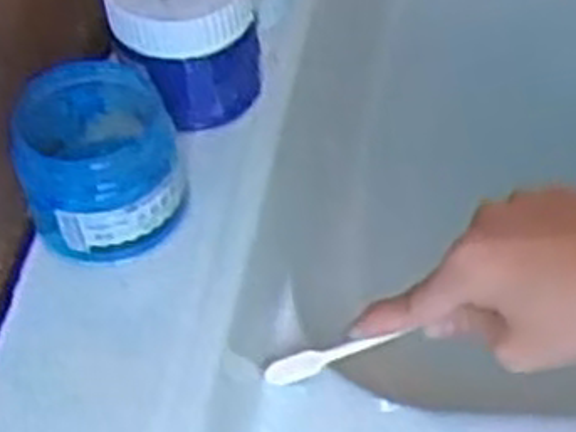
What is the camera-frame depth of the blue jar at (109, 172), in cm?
45.0
